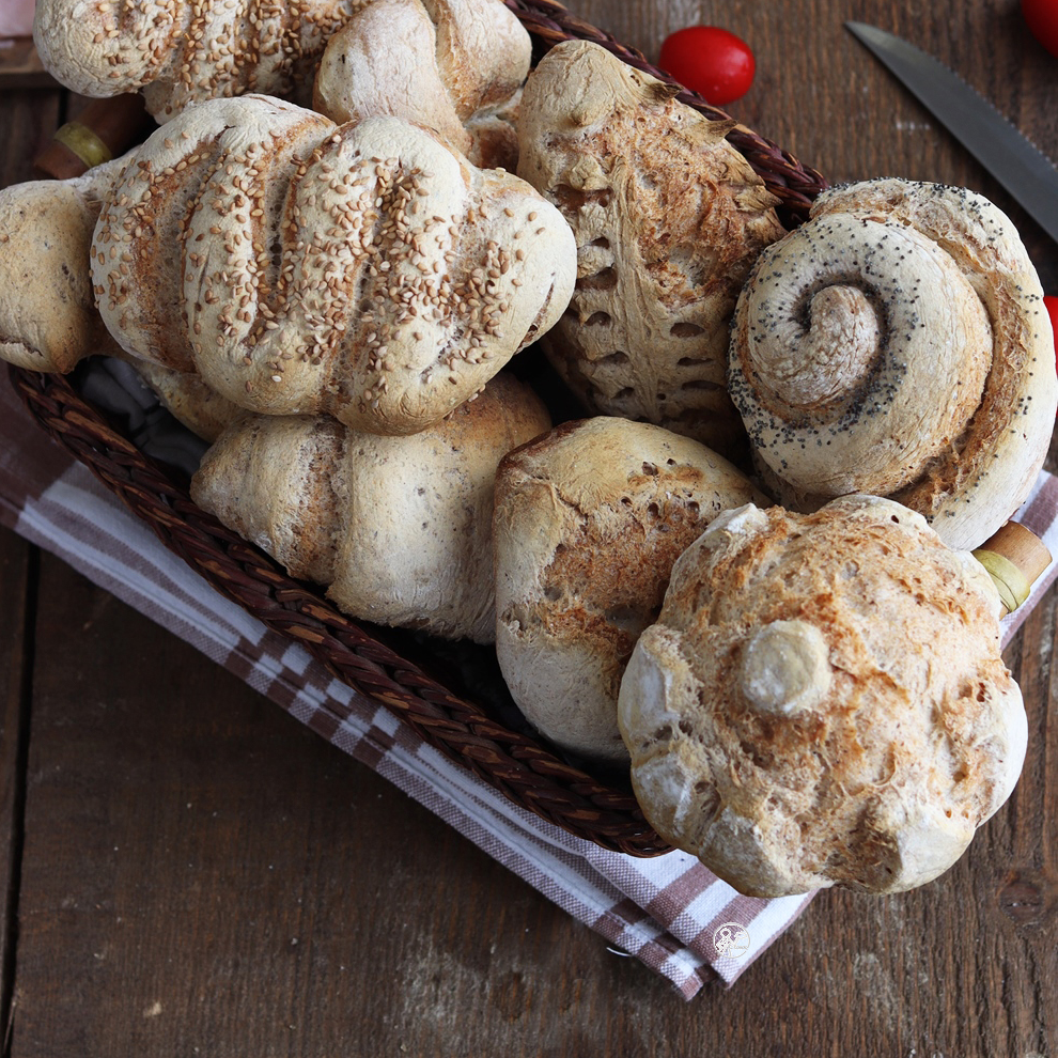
Looking through the camera, the spot at column 644, row 537 is about 59cm away.
From the viewpoint of this photo, the wicker bread basket is 62cm away.
The distance from the wicker bread basket @ column 370, row 642 to the spot at column 52, row 3 is 24cm.
The estimated distance from the bread roll with topknot @ column 823, row 700 to the bread roll @ column 644, row 240 is 17cm.
Ranking the bread roll @ column 644, row 240 and the spot at column 812, row 798 by depth, the farther comes out as the bread roll @ column 644, row 240.
The camera sees the bread roll with topknot @ column 823, row 700 at a depth of 53cm.
